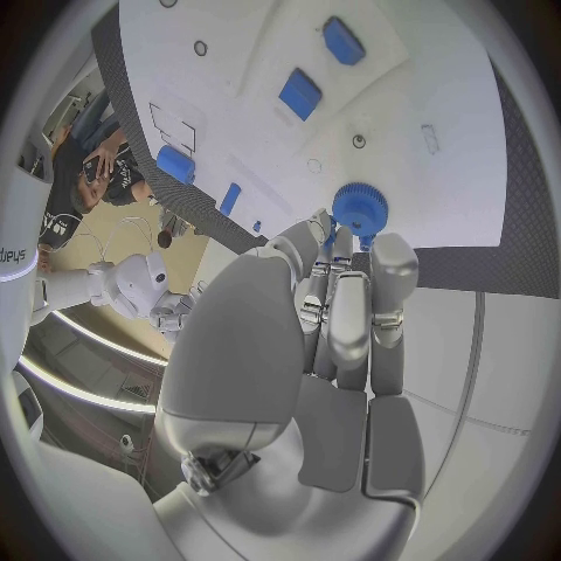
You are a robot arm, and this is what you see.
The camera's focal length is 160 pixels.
(1) Compute the depth of pixel (355, 188) in camera coordinates. In metres, please.
Solution: The distance between the lens and pixel (355, 188) is 0.126 m.
(2) distance from camera to pixel (383, 203) in metres?
Solution: The depth of pixel (383, 203) is 0.123 m.
(3) Is pixel (258, 163) nearer the camera than pixel (192, 189), or is it the reverse?
Solution: Comparing how far pixel (258, 163) and pixel (192, 189) are from the camera, the nearer is pixel (258, 163).
(4) In this picture, how far from the camera is pixel (281, 212) in metres?
Solution: Relative to the camera, pixel (281, 212) sits at a depth of 0.226 m.
(5) camera to pixel (285, 170) distance pls
In metres, please.
Solution: Pixel (285, 170) sits 0.156 m from the camera.
(6) what is distance of pixel (296, 129) to the camera
In metres, please.
Solution: The estimated depth of pixel (296, 129) from the camera is 0.107 m.
(7) Could you work out the distance between pixel (285, 170) and pixel (355, 188) in metres?
Solution: Taking depth into account, pixel (285, 170) and pixel (355, 188) are 0.076 m apart.
